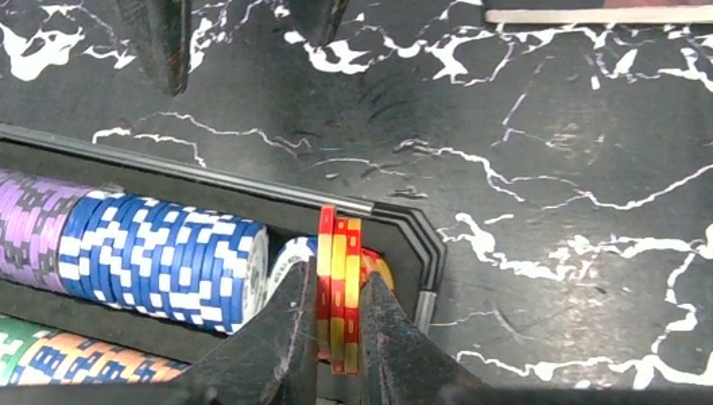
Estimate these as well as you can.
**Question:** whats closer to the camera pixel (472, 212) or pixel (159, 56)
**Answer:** pixel (159, 56)

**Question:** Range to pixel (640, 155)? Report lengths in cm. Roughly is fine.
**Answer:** 25 cm

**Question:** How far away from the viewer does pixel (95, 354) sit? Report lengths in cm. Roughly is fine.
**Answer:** 19 cm

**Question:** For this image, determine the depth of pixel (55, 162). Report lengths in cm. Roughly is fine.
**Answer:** 22 cm

